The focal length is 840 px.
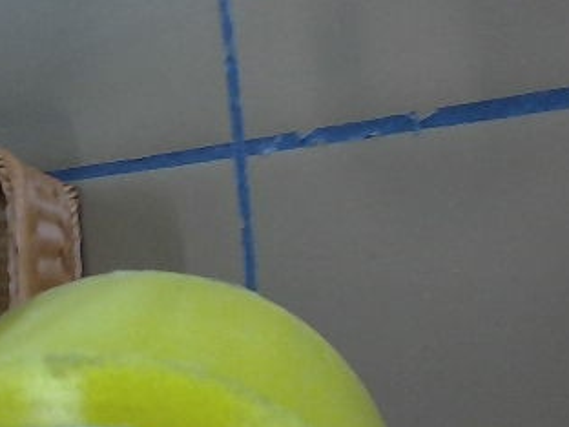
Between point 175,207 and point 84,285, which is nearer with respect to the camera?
point 84,285

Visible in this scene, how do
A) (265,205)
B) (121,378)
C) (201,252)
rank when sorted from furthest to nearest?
(201,252) → (265,205) → (121,378)

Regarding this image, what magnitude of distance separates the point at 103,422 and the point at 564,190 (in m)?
0.31

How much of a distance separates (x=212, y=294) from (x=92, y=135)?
1.605ft

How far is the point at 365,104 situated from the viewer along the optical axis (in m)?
0.45

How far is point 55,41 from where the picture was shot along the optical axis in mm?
631

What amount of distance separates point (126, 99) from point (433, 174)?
24.9 cm

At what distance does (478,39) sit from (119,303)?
0.31 m

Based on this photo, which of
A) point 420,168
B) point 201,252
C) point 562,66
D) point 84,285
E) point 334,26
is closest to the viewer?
point 84,285

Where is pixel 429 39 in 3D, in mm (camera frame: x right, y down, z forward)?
(74, -88, 421)

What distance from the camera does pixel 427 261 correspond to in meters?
0.43

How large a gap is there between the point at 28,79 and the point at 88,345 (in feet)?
1.90

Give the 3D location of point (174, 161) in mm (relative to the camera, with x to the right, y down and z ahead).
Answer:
(-72, -34, 552)

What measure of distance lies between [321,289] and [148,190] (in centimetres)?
15.7

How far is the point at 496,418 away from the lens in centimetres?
41.1

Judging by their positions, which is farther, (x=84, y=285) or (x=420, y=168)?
(x=420, y=168)

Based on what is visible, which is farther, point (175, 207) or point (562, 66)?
point (175, 207)

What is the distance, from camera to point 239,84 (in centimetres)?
51.0

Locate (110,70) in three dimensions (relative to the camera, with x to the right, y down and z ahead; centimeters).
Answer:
(-12.2, -10.1, 59.0)

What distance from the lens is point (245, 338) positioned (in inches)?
5.08

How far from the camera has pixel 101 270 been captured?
0.61 m

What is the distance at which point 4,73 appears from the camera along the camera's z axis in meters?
0.68

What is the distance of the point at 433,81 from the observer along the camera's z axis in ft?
1.38
